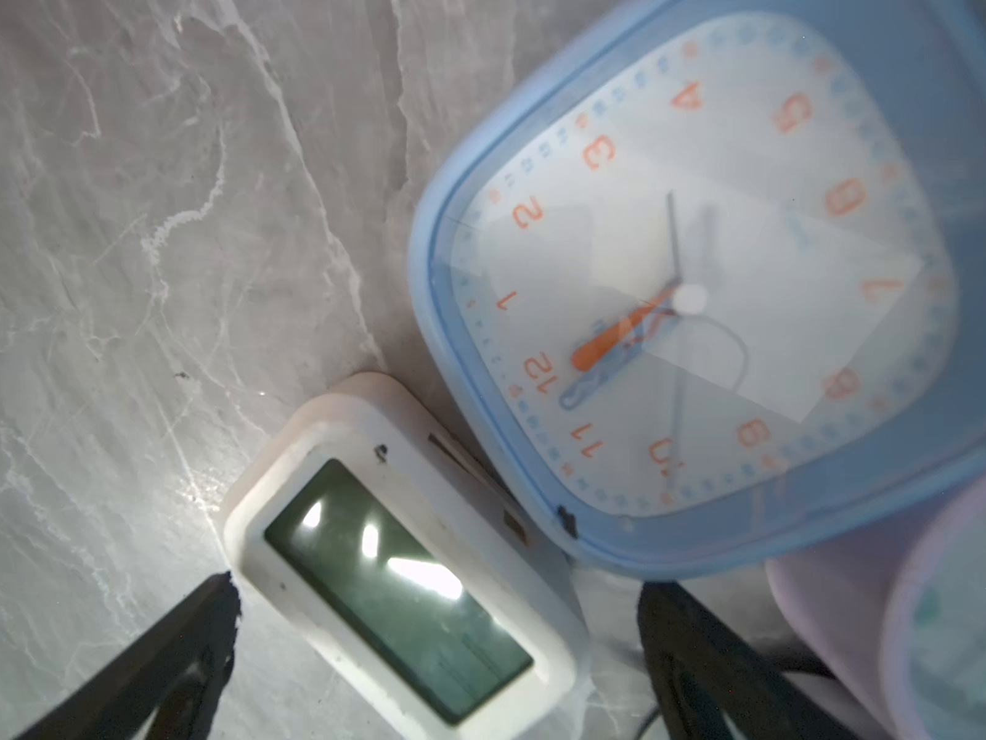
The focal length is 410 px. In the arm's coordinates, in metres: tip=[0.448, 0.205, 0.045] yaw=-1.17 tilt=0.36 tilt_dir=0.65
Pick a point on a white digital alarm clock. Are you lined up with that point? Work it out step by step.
White digital alarm clock: at (402, 571)
Where the gripper would land: (441, 598)
Gap right in the image ~ -0.008 m
Gap up in the image ~ 0.006 m
Image right, in the arm's axes = (cos(yaw), sin(yaw)) = (cos(-1.17), sin(-1.17)) = (0.390, -0.921)
Image up, in the arm's axes = (-sin(yaw), cos(yaw)) = (0.921, 0.390)
Move = gap right * image right + gap up * image up = -0.008 * (0.390, -0.921) + 0.006 * (0.921, 0.390) = (0.002, 0.010) m
Target = tip + move = (0.448, 0.205) + (0.002, 0.010) = (0.450, 0.215) m
Distance to move = sqrt(0.002**2 + 0.010**2) = 0.010 m
Lined up (within 0.02 m)? 0.010 < 0.02, so yes
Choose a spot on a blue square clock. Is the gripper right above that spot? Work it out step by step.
Blue square clock: at (723, 288)
Where the gripper would land: (441, 598)
Gap right in the image ~ 0.053 m
Gap up in the image ~ 0.066 m
Image right, in the arm's axes = (cos(yaw), sin(yaw)) = (cos(-1.17), sin(-1.17)) = (0.390, -0.921)
Image up, in the arm's axes = (-sin(yaw), cos(yaw)) = (0.921, 0.390)
Move = gap right * image right + gap up * image up = 0.053 * (0.390, -0.921) + 0.066 * (0.921, 0.390) = (0.081, -0.023) m
Target = tip + move = (0.448, 0.205) + (0.081, -0.023) = (0.529, 0.182) m
Distance to move = sqrt(0.081**2 + (-0.023)**2) = 0.084 m
Lined up (within 0.02 m)? 0.084 >= 0.02, so no
